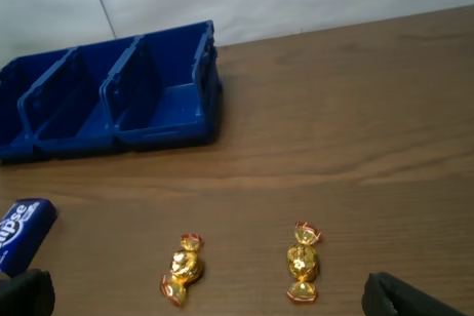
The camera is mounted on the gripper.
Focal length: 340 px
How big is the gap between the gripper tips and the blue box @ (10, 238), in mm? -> 254
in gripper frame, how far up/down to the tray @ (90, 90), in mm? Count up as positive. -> -53
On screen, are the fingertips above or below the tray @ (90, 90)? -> below
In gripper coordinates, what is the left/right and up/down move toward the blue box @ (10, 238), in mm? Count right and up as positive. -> -175, -113
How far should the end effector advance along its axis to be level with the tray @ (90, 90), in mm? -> 398
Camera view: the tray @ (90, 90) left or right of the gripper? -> left
